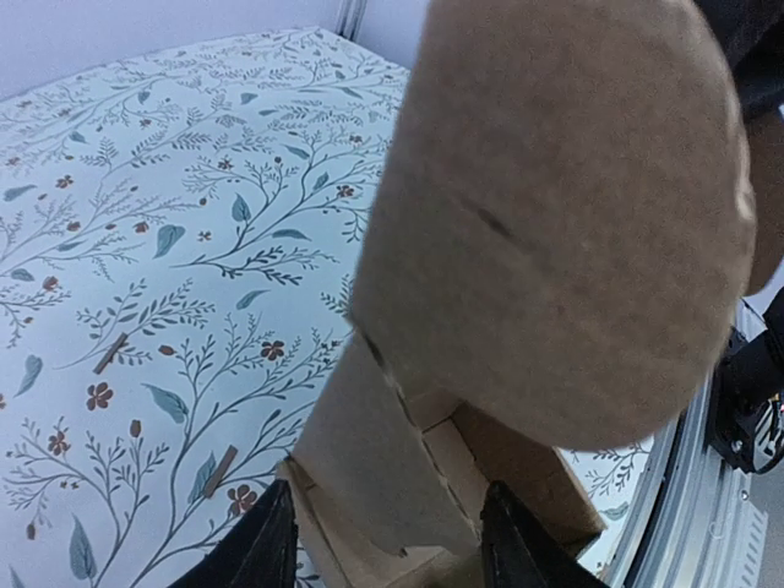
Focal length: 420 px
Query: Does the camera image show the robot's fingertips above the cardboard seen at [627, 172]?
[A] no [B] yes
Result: A
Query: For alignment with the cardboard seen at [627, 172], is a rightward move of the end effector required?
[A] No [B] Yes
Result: B
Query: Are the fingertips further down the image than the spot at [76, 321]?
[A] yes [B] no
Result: A
